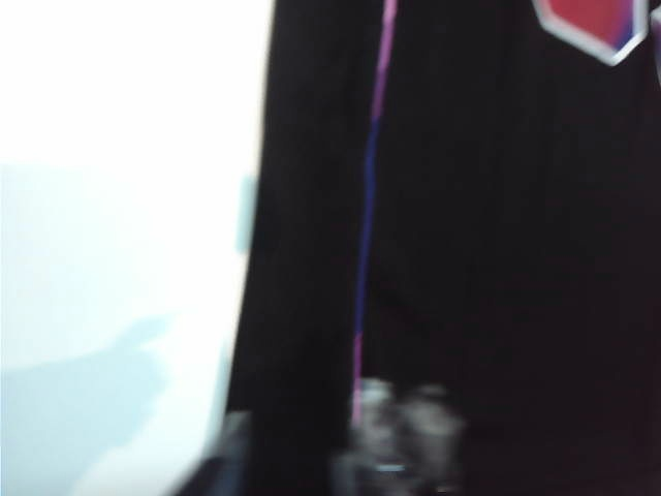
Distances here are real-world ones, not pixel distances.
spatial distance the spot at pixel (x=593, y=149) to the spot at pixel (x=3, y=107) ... 260 millimeters
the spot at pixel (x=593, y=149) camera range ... 252 millimeters
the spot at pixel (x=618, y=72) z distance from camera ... 266 millimeters
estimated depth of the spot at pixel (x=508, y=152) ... 226 millimeters
